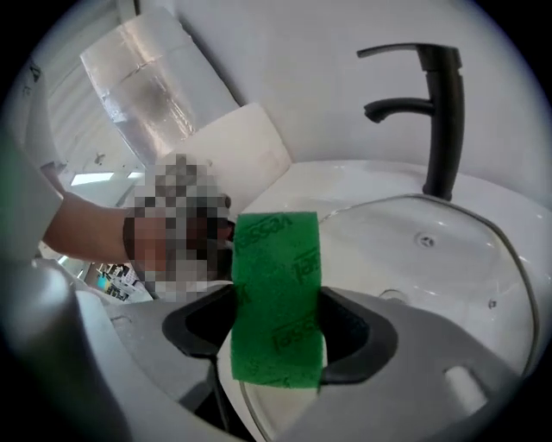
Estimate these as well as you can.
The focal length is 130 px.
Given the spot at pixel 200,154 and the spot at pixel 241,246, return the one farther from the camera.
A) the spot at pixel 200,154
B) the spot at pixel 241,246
A

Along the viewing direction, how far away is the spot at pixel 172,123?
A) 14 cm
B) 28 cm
B

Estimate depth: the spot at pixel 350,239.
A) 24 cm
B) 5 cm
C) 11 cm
A

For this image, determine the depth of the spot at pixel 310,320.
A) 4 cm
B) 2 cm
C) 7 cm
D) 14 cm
C

